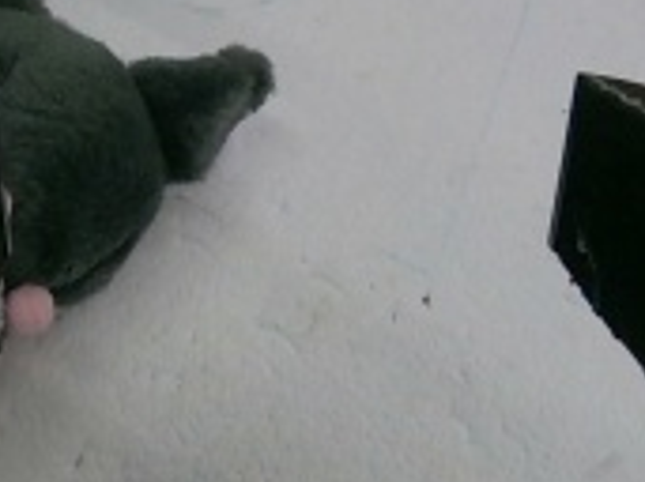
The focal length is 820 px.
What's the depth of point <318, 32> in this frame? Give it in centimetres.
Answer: It's about 24.9 cm away.
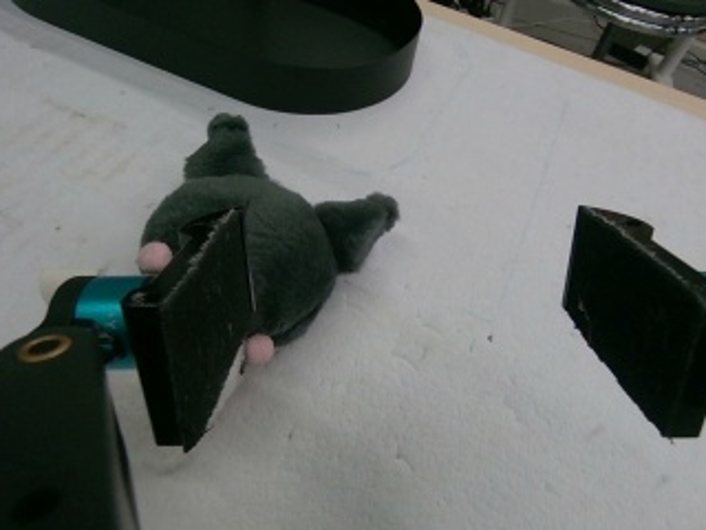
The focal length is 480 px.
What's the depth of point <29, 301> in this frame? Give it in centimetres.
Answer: It's about 18.6 cm away.
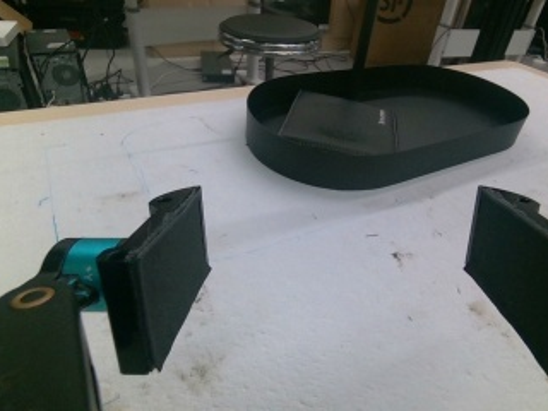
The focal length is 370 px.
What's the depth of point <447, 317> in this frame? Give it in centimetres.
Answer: It's about 18.5 cm away.
